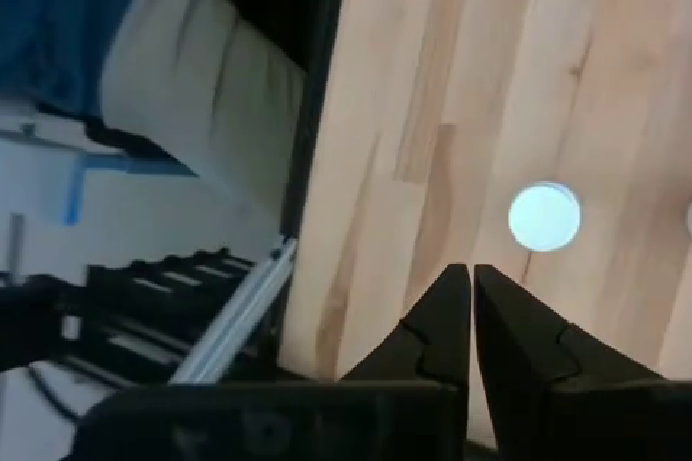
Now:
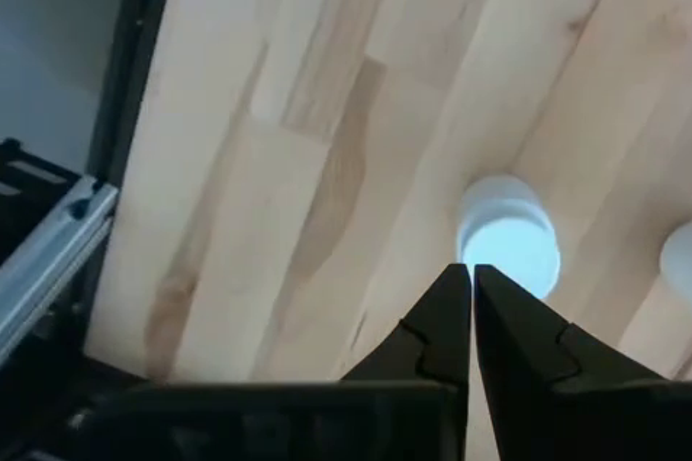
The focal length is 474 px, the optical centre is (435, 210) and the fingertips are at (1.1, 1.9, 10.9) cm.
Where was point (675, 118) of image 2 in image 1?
[667, 116]
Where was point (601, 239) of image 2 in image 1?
[635, 216]
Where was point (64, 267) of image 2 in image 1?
[263, 300]
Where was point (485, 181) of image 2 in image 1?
[532, 189]
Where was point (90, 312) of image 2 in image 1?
[281, 332]
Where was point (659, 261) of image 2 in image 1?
[687, 227]
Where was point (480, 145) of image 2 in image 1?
[527, 165]
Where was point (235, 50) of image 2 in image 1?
[361, 139]
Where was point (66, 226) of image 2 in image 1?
[267, 268]
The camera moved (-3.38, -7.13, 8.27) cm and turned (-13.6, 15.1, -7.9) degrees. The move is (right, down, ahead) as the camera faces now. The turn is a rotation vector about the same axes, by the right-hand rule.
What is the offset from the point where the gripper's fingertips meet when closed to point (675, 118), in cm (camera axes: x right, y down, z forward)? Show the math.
Same point in image 1: (667, 116)
Lens distortion: small
With the camera's turn undone = (667, 116) rotated by (13.6, -15.1, 7.9) degrees = (555, 30)
Shift in x = 555 - 675 = -120 px
Pixels from centre = 555 - 435 = 120 px
Depth = (focal length * move right - pixels from centre * move ahead) / shift = (474 * (-3.38) - 120 * 8.27) / (-120) = (-1602.12 - 992.4) / (-120) = -2594.52 / (-120) = 21.6 cm
Right of the camera = (x - centre x) * depth / focal length = (675 - 435) * 21.6 / 474 = 10.9 cm
Down from the camera = (y - centre y) * depth / focal length = (118 - 210) * 21.6 / 474 = -4.2 cm
Offset = (right, down, depth) - fingertips = (10.9, -4.2, 21.6) - (1.1, 1.9, 10.9) = (9.8, -6.1, 10.7) cm
Between the fingers? no
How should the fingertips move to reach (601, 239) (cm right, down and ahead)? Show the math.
Same point in image 1: (635, 216)
Lens distortion: small
With the camera's turn undone = (635, 216) rotated by (13.6, -15.1, 7.9) degrees = (507, 123)
Shift in y = 123 - 239 = -116 px
Pixels from centre = 123 - 210 = -87 px
Depth = (focal length * move down - pixels from centre * move ahead) / shift = (474 * (-7.13) - (-87) * 8.27) / (-116) = (-3379.62 - (-719.49)) / (-116) = -2660.13 / (-116) = 22.9 cm
Right of the camera = (x - centre x) * depth / focal length = (601 - 435) * 22.9 / 474 = 8.0 cm
Down from the camera = (y - centre y) * depth / focal length = (239 - 210) * 22.9 / 474 = 1.4 cm
Offset = (right, down, depth) - fingertips = (8.0, 1.4, 22.9) - (1.1, 1.9, 10.9) = (6.9, -0.5, 12.0) cm
Between the fingers? no
